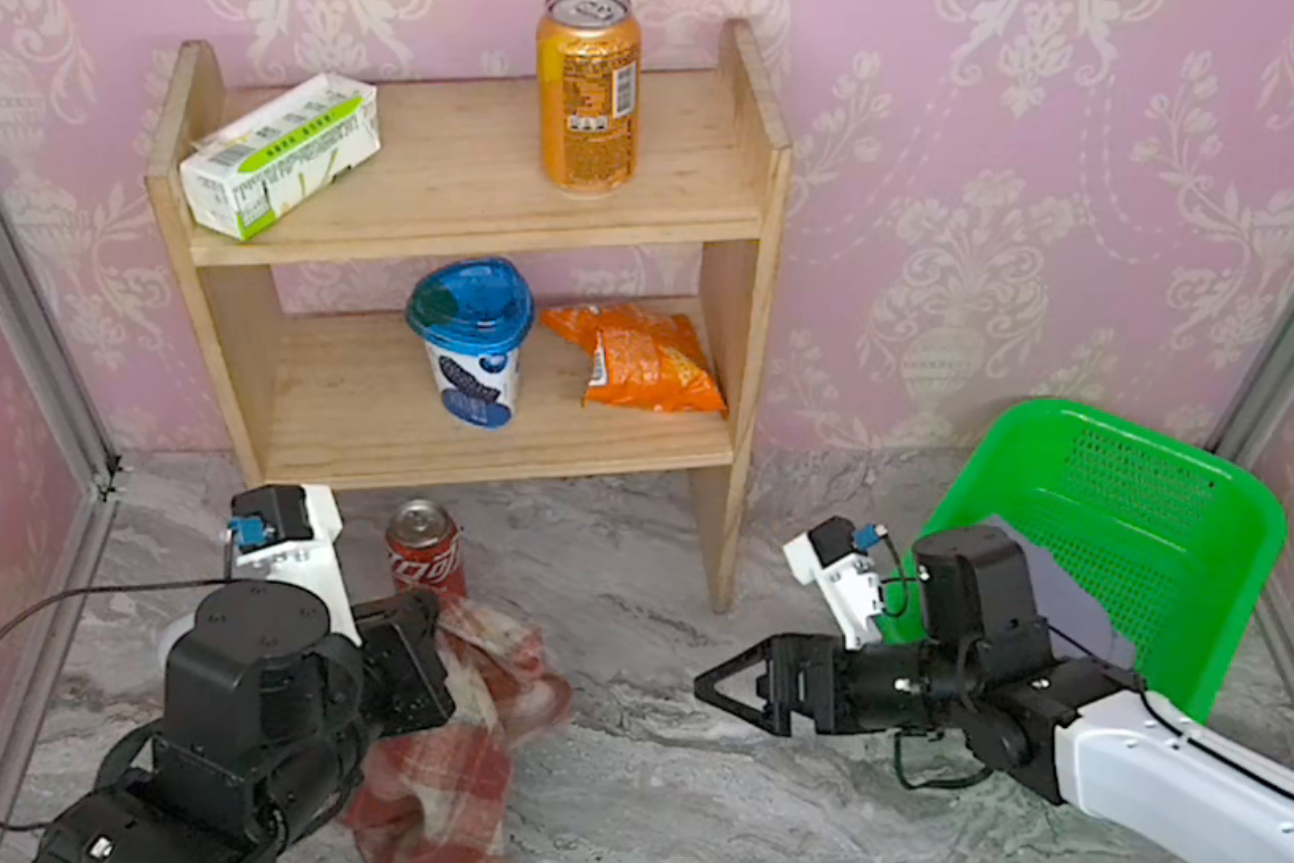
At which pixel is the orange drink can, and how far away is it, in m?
(590, 61), 0.709 m
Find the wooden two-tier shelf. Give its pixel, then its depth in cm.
(319, 406), 97.3 cm
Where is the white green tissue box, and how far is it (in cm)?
(246, 176), 73.1 cm
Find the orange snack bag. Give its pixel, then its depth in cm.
(649, 356), 92.3 cm
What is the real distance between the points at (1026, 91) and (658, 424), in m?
0.399
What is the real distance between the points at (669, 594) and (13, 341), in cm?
66.0
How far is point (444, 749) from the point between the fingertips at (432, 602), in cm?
10.1
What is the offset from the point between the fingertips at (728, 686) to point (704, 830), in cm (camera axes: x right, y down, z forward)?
-0.7, 12.9, 11.3
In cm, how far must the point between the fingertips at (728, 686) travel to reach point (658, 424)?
23.2
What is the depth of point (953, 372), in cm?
117.9
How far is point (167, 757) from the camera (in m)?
0.508
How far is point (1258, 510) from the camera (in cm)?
107.2
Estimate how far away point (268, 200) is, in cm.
75.0
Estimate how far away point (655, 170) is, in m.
0.819
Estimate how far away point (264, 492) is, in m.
0.589
